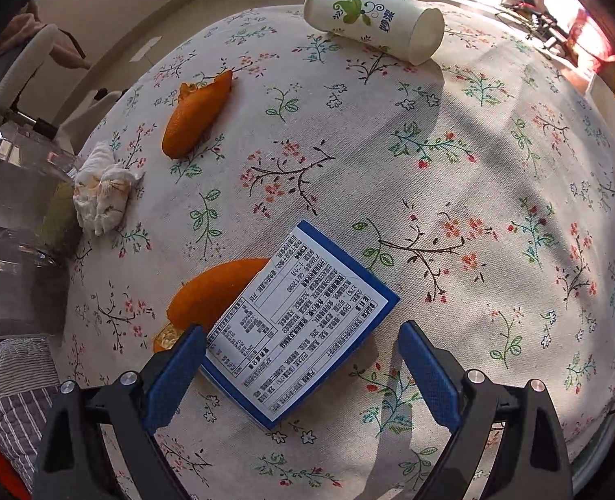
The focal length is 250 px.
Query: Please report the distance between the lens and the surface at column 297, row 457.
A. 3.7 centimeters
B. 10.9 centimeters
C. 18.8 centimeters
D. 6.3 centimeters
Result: B.
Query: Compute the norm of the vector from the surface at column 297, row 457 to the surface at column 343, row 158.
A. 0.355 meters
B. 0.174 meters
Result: B.
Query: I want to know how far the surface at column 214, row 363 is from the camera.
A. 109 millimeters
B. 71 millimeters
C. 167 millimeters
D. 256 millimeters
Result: A.
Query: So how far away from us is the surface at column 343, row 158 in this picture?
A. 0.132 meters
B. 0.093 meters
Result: A.
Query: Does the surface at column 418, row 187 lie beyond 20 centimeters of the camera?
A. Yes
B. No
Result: B.
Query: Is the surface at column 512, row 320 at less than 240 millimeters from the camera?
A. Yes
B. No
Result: A.
